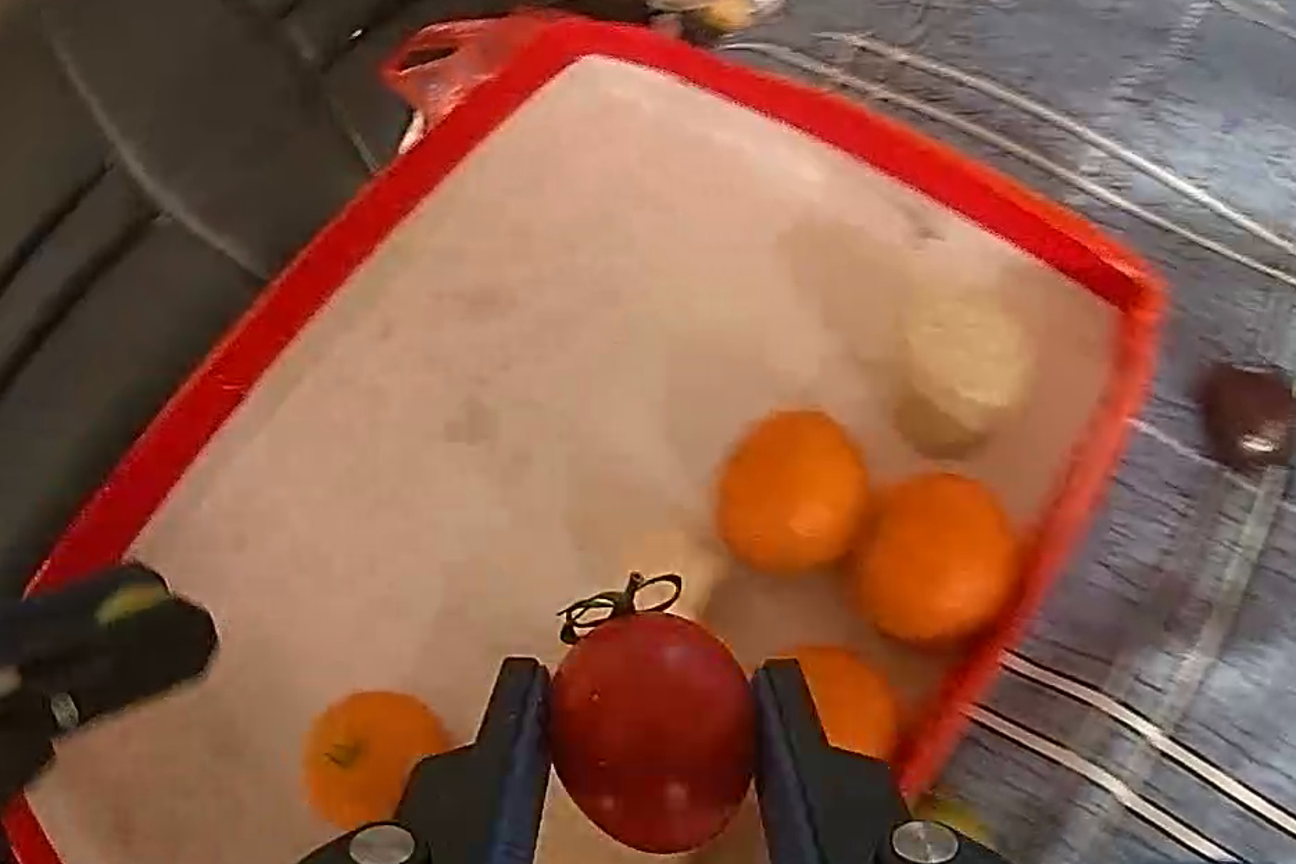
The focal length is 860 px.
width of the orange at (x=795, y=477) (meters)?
0.031 m
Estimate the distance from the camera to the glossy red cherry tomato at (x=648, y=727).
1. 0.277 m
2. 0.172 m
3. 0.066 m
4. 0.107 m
4
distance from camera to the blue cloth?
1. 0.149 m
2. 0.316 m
1
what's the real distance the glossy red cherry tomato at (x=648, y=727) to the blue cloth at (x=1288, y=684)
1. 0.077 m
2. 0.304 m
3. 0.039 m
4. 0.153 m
4
